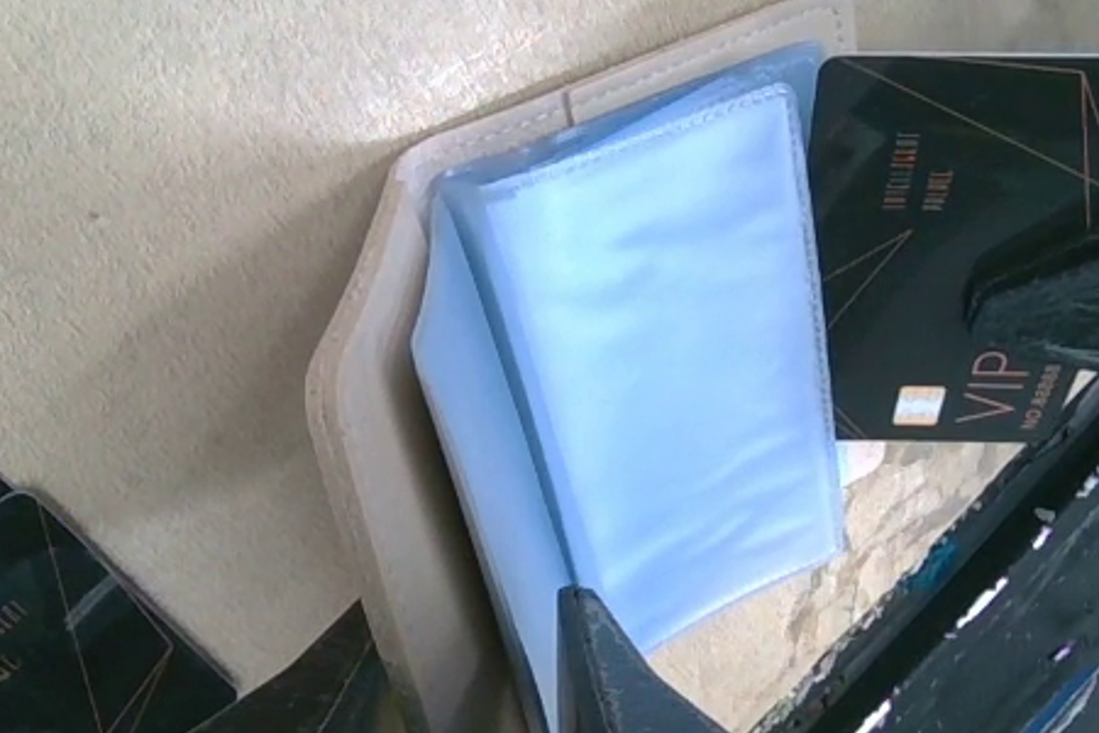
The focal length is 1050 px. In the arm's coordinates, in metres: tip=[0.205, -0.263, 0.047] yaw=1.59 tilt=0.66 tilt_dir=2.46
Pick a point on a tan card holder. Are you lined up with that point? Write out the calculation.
Tan card holder: at (369, 421)
Where the gripper would land if lowered vertically: (485, 601)
Offset right in the picture ≈ -0.018 m
Offset up in the picture ≈ 0.032 m
Picture right, in the arm's axes = (cos(yaw), sin(yaw)) = (cos(1.59), sin(1.59)) = (-0.019, 1.000)
Picture up, in the arm's axes = (-sin(yaw), cos(yaw)) = (-1.000, -0.019)
Move = offset right * picture right + offset up * picture up = -0.018 * (-0.019, 1.000) + 0.032 * (-1.000, -0.019) = (-0.032, -0.019) m
New position = tip + move = (0.205, -0.263) + (-0.032, -0.019) = (0.173, -0.282) m
Distance to move = sqrt((-0.032)^2 + (-0.019)^2) = 0.037 m
Lined up (within 0.02 m)? 0.037 >= 0.02, so no
